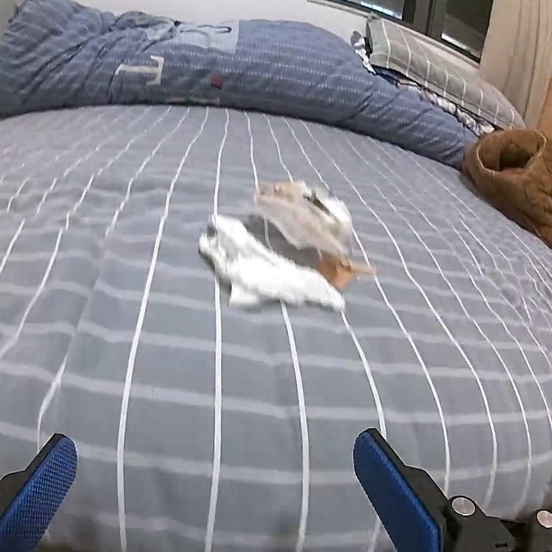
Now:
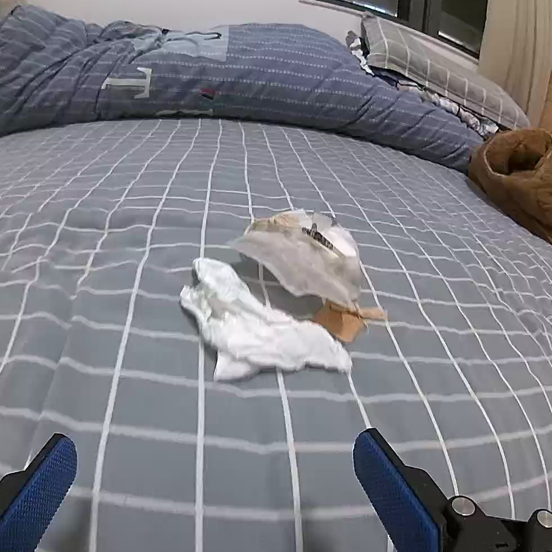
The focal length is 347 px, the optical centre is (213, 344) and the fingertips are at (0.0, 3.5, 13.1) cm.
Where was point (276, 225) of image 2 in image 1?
[280, 191]
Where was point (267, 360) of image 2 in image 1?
[274, 292]
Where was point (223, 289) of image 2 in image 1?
[236, 236]
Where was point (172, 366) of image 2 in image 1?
[192, 295]
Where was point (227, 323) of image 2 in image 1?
[239, 262]
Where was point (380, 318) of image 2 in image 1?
[370, 273]
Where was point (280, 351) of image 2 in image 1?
[285, 287]
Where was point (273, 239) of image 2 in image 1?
[278, 203]
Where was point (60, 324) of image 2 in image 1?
[92, 261]
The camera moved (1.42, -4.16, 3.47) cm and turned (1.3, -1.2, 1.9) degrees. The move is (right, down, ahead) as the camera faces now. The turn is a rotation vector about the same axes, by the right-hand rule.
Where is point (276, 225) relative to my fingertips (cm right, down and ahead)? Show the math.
In image 1: (280, 191)
Lens distortion: too large to triangulate
Depth by eye ≈ 25.9 cm
Right of the camera ≈ 5.0 cm
Down from the camera ≈ -9.3 cm
From the fingertips = (right, down, depth) − fingertips = (5.0, -9.3, 25.9) − (0.0, 3.5, 13.1) = (5.0, -12.8, 12.8) cm
Between the fingers? no
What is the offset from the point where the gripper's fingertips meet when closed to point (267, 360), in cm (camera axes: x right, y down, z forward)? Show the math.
In image 1: (274, 292)
Lens distortion: small
Corrected for the turn = (274, 292) rotated by (-1.3, 1.2, -1.9) degrees = (280, 298)
Shift in y = 298 − 360 = -62 px
Pixels from centre = 298 − 344 = -46 px
Depth = (focal length × move down − pixels from centre × move ahead) / shift = (347 × (-4.16) − (-46) × 3.47) / (-62) = (-1443.52 − (-159.62)) / (-62) = -1283.9 / (-62) = 20.7 cm
Right of the camera = (x − centre x) × depth / focal length = (267 − 213) × 20.7 / 347 = 3.2 cm
Down from the camera = (y − centre y) × depth / focal length = (360 − 344) × 20.7 / 347 = 1.0 cm
From the fingertips = (right, down, depth) − fingertips = (3.2, 1.0, 20.7) − (0.0, 3.5, 13.1) = (3.2, -2.5, 7.6) cm
Between the fingers? no
